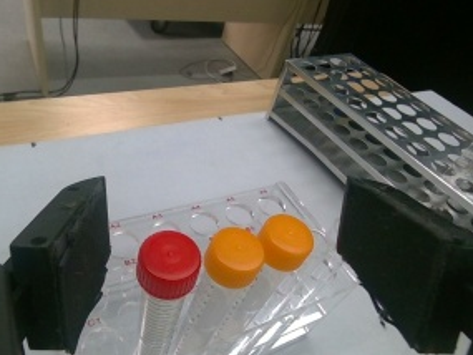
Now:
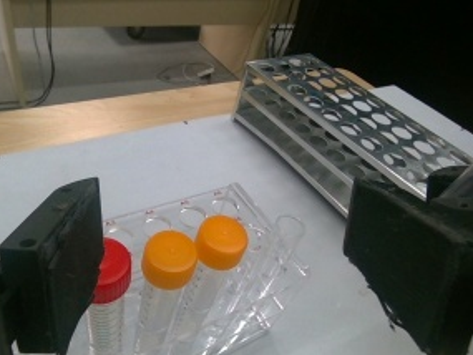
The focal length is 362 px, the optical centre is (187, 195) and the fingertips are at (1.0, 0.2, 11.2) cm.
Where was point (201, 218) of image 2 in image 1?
[247, 215]
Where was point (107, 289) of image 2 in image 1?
[176, 284]
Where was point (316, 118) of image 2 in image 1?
[358, 120]
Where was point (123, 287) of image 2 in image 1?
[192, 283]
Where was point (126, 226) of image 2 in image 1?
[173, 220]
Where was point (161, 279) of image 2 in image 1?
[226, 277]
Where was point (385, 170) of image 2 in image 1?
[432, 176]
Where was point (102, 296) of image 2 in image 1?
[168, 291]
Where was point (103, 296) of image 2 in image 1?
[170, 291]
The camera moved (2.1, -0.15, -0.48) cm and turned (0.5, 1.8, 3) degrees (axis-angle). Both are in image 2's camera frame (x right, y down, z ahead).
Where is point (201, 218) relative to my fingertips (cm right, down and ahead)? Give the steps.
Match in image 1: (247, 215)
Lens distortion: small
With the camera's turn undone = (247, 215) rotated by (-0.5, -1.8, -3) degrees = (236, 215)
Shift in x = 236 − 201 = 35 px
Pixels from centre = 236 − 187 = 49 px
Depth = (focal length × move right − pixels from centre × move ahead) / shift = (362 × 2.1 − 49 × (-0.48)) / 35 = (760.2 − (-23.52)) / 35 = 783.72 / 35 = 22.4 cm
Right of the camera = (x − centre x) × depth / focal length = (201 − 187) × 22.4 / 362 = 0.9 cm
Down from the camera = (y − centre y) × depth / focal length = (218 − 195) × 22.4 / 362 = 1.4 cm
Offset = (right, down, depth) − fingertips = (0.9, 1.4, 22.4) − (1.0, 0.2, 11.2) = (-0.1, 1.2, 11.2) cm
Would the fingertips close on that exact spot? no
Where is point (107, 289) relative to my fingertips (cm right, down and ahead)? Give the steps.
Match in image 1: (176, 284)
Lens distortion: small
With the camera's turn undone = (176, 284) rotated by (-0.5, -1.8, -3) degrees = (169, 288)
Shift in x = 169 − 107 = 62 px
Pixels from centre = 169 − 187 = -18 px
Depth = (focal length × move right − pixels from centre × move ahead) / shift = (362 × 2.1 − (-18) × (-0.48)) / 62 = (760.2 − 8.64) / 62 = 751.56 / 62 = 12.1 cm
Right of the camera = (x − centre x) × depth / focal length = (107 − 187) × 12.1 / 362 = -2.7 cm
Down from the camera = (y − centre y) × depth / focal length = (289 − 195) × 12.1 / 362 = 3.1 cm
Offset = (right, down, depth) − fingertips = (-2.7, 3.1, 12.1) − (1.0, 0.2, 11.2) = (-3.7, 2.9, 0.9) cm
Would the fingertips close on that exact spot? no
